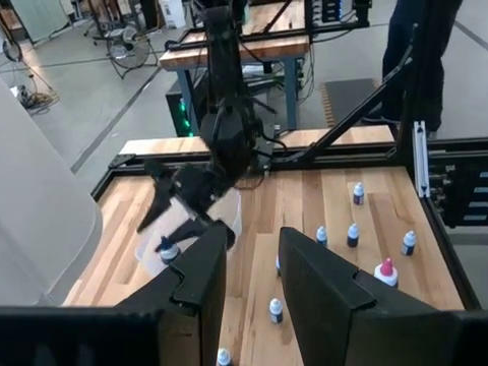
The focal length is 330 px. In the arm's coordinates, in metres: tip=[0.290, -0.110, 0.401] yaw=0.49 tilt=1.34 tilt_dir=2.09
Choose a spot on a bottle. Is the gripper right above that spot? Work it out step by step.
Bottle: at (384, 269)
Going straight down, the gripper lands: below the picture
Gap right in the picture ~ 0.170 m
Gap up in the picture ~ 0.223 m
Picture right, in the arm's axes = (cos(yaw), sin(yaw)) = (cos(0.49), sin(0.49)) = (0.882, 0.471)
Picture up, in the arm's axes = (-sin(yaw), cos(yaw)) = (-0.471, 0.882)
Move = gap right * picture right + gap up * picture up = 0.170 * (0.882, 0.471) + 0.223 * (-0.471, 0.882) = (0.045, 0.277) m
Target = tip + move = (0.290, -0.110) + (0.045, 0.277) = (0.335, 0.167) m
Length of the move = sqrt(0.045**2 + 0.277**2) = 0.281 m
Lined up (within 0.02 m)? 0.281 >= 0.02, so no
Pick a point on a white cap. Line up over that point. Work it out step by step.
White cap: at (277, 305)
Going straight down, the gripper lands: below the picture
Gap right in the picture ~ 0.025 m
Gap up in the picture ~ 0.232 m
Picture right, in the arm's axes = (cos(yaw), sin(yaw)) = (cos(0.49), sin(0.49)) = (0.882, 0.471)
Picture up, in the arm's axes = (-sin(yaw), cos(yaw)) = (-0.471, 0.882)
Move = gap right * picture right + gap up * picture up = 0.025 * (0.882, 0.471) + 0.232 * (-0.471, 0.882) = (-0.087, 0.216) m
Target = tip + move = (0.290, -0.110) + (-0.087, 0.216) = (0.203, 0.106) m
Length of the move = sqrt((-0.087)**2 + 0.216**2) = 0.233 m
Lined up before the move (within 0.02 m)? 0.233 >= 0.02, so no
